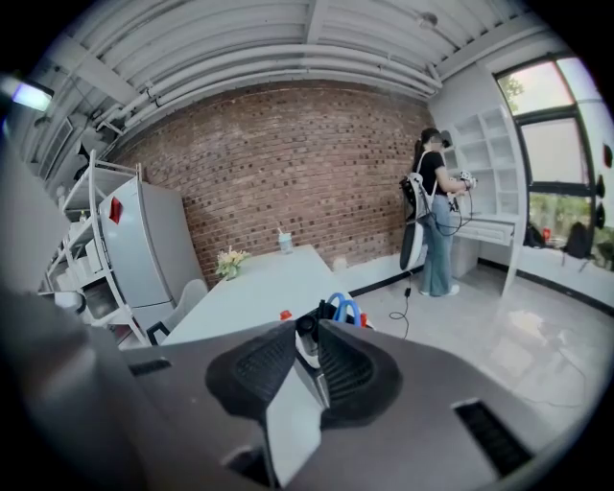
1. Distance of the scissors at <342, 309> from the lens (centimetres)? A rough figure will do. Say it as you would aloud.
Eighteen centimetres
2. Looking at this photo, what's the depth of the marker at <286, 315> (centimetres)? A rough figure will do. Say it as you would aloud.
Eighteen centimetres
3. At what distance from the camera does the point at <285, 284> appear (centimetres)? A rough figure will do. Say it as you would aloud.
Sixty-two centimetres
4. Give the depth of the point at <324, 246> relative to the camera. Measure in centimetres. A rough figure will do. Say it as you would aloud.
One hundred forty-eight centimetres
